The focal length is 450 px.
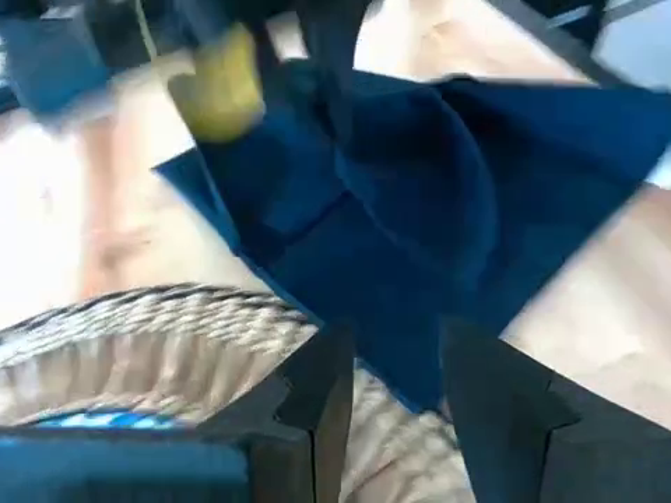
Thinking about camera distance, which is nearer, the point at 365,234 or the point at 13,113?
the point at 365,234

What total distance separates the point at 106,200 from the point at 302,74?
0.646 feet

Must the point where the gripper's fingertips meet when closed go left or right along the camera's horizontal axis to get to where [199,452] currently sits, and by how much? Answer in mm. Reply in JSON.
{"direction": "left", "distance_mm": 25}

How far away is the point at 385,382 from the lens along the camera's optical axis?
0.199 meters

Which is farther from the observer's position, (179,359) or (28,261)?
(28,261)

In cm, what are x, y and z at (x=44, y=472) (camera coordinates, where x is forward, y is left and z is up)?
(3.6, 2.3, -1.8)

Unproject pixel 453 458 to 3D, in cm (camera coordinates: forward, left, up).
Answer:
(17.5, -4.7, -8.2)

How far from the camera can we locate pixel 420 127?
0.886 ft

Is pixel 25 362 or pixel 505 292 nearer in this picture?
pixel 505 292

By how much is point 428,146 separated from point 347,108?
91mm

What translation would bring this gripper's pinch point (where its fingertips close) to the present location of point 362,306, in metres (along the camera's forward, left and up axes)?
(0.119, 0.001, -0.008)

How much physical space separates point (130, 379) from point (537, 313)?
200mm

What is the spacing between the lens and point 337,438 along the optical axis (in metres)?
0.074

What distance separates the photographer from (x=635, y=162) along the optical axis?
9.44 inches

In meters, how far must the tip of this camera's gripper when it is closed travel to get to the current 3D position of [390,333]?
0.110

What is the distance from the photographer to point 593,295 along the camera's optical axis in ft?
0.679

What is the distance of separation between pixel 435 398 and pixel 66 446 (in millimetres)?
175

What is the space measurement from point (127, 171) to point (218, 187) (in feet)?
0.325

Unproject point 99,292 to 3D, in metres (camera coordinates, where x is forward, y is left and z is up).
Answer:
(0.268, 0.136, -0.024)

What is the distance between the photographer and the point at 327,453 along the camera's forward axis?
65 mm

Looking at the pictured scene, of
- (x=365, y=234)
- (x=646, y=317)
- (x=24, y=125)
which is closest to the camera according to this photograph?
(x=646, y=317)

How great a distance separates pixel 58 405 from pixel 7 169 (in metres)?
0.228

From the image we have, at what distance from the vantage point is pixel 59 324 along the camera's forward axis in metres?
0.256

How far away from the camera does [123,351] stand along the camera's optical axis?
238mm

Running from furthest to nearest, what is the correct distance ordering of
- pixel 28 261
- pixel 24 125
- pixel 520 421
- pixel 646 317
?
pixel 24 125 → pixel 28 261 → pixel 646 317 → pixel 520 421

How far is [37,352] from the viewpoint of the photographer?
248mm

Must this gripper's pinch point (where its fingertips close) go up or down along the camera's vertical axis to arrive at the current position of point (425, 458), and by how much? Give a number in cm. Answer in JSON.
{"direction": "down", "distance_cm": 6.3}
